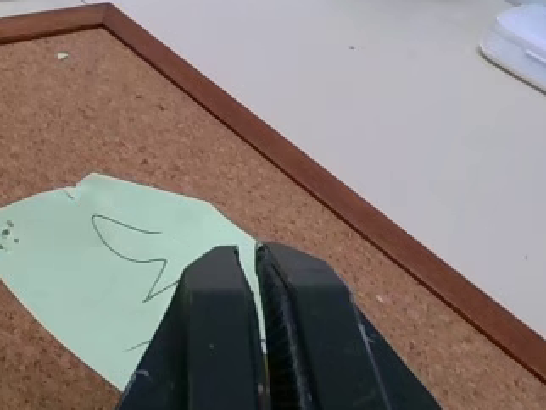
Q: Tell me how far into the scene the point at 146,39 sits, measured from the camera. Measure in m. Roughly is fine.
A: approximately 0.31m
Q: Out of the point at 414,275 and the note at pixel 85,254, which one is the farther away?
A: the point at 414,275
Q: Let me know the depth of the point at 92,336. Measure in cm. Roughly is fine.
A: approximately 18cm
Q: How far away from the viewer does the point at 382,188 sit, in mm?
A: approximately 270mm
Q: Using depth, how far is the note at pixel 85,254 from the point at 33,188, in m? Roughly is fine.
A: approximately 0.03m
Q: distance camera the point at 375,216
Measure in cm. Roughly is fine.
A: approximately 27cm
